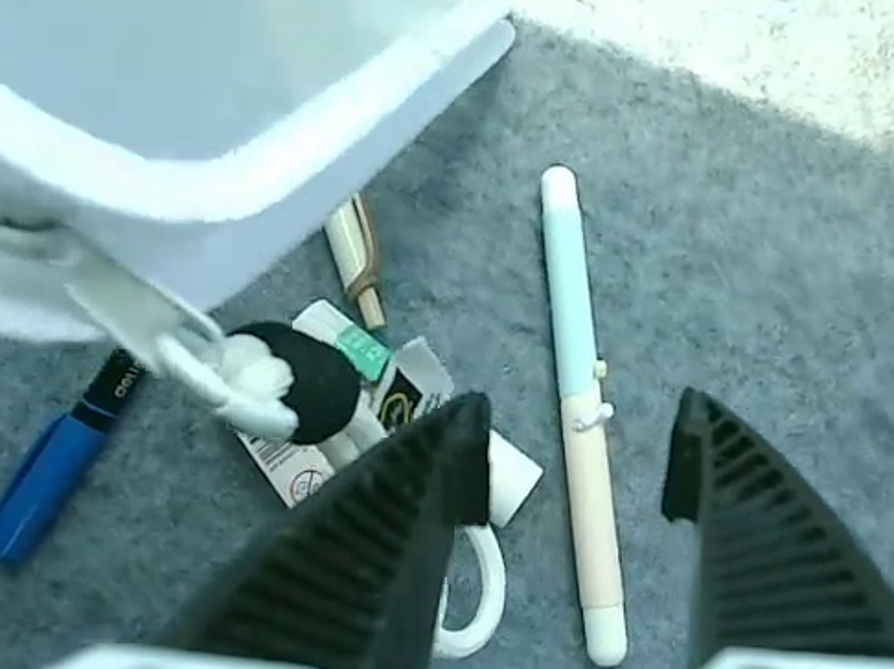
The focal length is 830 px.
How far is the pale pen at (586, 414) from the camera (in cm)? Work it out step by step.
Actual span ≈ 14.5 cm
Edges: (562, 165), (611, 666)
Span in the image = √((611 - 562)² + (666 - 165)²) = 503 px
Depth = focal length · actual span / span in the image = 830 · 14.5 / 503 = 23.9 cm
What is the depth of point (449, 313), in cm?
25.4
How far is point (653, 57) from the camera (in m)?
0.283
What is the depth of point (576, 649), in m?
0.230
